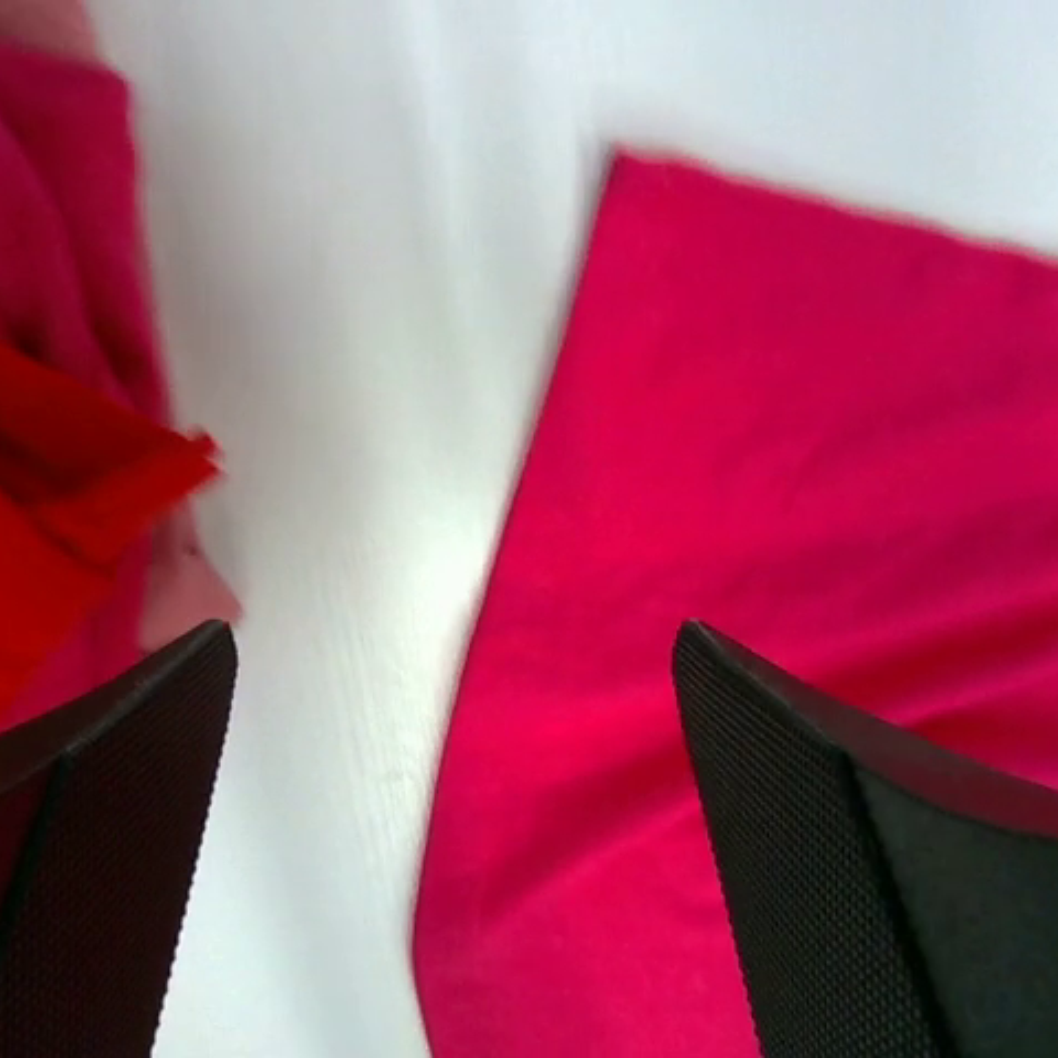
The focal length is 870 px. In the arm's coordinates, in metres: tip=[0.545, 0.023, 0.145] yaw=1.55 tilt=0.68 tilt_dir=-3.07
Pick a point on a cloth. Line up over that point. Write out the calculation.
Cloth: at (858, 441)
Spot straight below the gripper: (483, 509)
Gap right in the picture ~ 0.117 m
Gap up in the picture ~ 0.023 m
Picture right, in the arm's axes = (cos(yaw), sin(yaw)) = (cos(1.55), sin(1.55)) = (0.021, 1.000)
Picture up, in the arm's axes = (-sin(yaw), cos(yaw)) = (-1.000, 0.021)
Move = gap right * picture right + gap up * picture up = 0.117 * (0.021, 1.000) + 0.023 * (-1.000, 0.021) = (-0.021, 0.117) m
New position = tip + move = (0.545, 0.023) + (-0.021, 0.117) = (0.524, 0.140) m
Distance to move = sqrt((-0.021)**2 + 0.117**2) = 0.119 m
Lined up already (within 0.02 m)? 0.119 >= 0.02, so no
